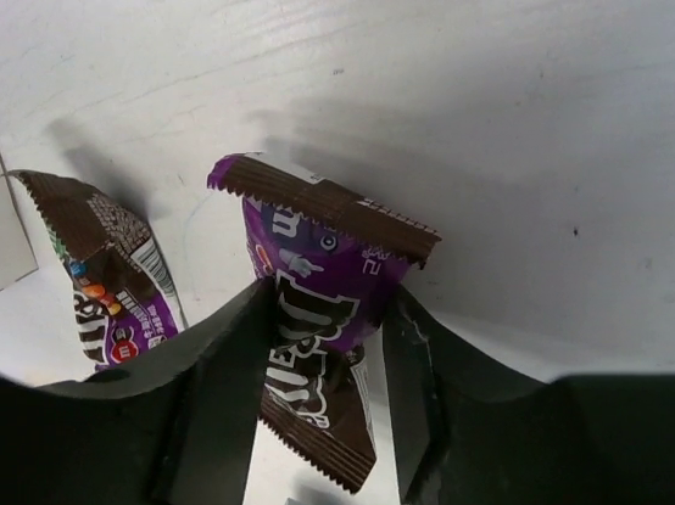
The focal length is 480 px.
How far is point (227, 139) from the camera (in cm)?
14.9
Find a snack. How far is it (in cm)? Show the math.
Position in the image: (124, 298)
Edges: (65, 268), (150, 232)
Span in pixels = sqrt((150 - 65)^2 + (268 - 232)^2) = 92 px
Real span ≈ 3.5 cm
Depth = focal length * real span / span in pixels = 480 * 3.5 / 92 = 18.3 cm
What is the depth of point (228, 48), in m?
0.131
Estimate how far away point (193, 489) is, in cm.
7.4
